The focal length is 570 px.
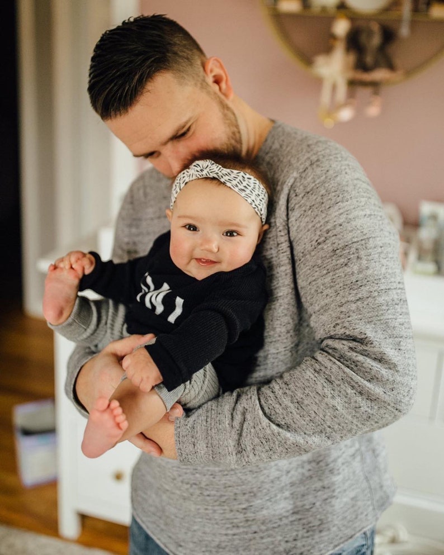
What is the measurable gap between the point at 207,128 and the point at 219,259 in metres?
0.20

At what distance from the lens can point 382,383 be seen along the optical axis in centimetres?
69

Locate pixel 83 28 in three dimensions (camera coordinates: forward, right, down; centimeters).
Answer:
(288, -70, -126)

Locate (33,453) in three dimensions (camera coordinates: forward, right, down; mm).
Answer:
(2135, -706, 659)

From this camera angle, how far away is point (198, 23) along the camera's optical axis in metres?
2.00

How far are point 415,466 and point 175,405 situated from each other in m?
1.02

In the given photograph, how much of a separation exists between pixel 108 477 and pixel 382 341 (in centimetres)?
144

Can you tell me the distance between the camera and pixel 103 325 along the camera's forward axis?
0.99 meters

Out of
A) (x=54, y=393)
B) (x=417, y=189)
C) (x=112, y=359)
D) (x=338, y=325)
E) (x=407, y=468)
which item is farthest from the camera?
(x=54, y=393)

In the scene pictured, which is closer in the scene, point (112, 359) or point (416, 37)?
point (112, 359)

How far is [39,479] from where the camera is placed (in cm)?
220

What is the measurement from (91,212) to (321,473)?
254cm

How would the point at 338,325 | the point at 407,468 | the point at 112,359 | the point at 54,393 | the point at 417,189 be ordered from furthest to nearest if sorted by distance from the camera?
the point at 54,393 → the point at 417,189 → the point at 407,468 → the point at 112,359 → the point at 338,325

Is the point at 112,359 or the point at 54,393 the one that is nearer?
the point at 112,359

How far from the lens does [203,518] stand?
2.94 feet

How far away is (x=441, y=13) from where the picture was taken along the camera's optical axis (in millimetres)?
1734

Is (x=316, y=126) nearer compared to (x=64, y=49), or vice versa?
(x=316, y=126)

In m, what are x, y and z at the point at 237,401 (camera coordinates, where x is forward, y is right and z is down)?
(0.79, 0.02, 0.17)

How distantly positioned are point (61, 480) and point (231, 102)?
1.51 metres

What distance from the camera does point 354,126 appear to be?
1.98m

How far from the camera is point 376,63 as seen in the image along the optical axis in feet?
6.08

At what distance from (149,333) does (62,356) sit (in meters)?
0.96

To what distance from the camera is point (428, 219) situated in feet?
5.92
